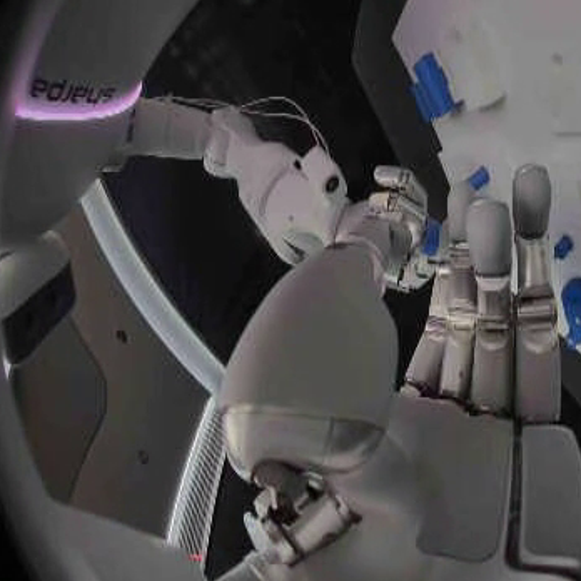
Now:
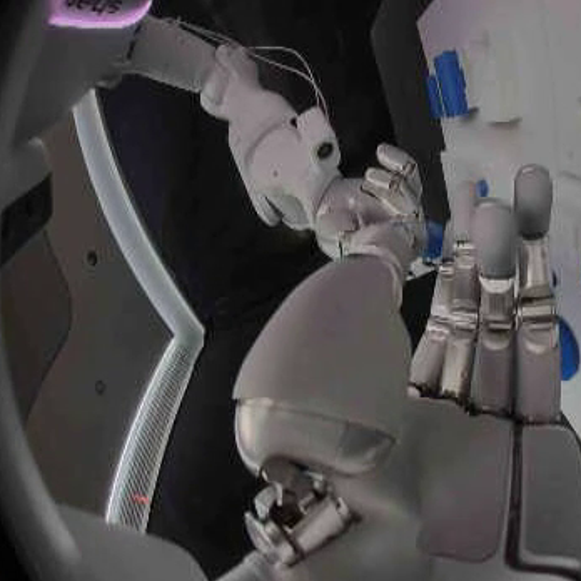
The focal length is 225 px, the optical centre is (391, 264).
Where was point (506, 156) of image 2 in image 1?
[499, 136]
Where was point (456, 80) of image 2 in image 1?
[438, 80]
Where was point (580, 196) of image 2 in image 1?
[575, 150]
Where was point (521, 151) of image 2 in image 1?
[512, 127]
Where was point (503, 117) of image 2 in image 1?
[488, 100]
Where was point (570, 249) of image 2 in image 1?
[577, 207]
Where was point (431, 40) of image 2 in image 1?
[408, 50]
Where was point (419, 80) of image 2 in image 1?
[406, 92]
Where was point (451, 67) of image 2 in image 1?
[431, 69]
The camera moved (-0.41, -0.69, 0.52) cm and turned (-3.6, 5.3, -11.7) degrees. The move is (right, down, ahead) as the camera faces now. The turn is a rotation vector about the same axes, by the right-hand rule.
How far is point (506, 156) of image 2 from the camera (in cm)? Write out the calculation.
In image 1: (499, 136)
Lens distortion: too large to triangulate
Depth ~ 20.1 cm
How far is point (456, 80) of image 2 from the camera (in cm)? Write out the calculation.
In image 1: (438, 80)
Lens distortion: too large to triangulate
Depth ~ 20.5 cm
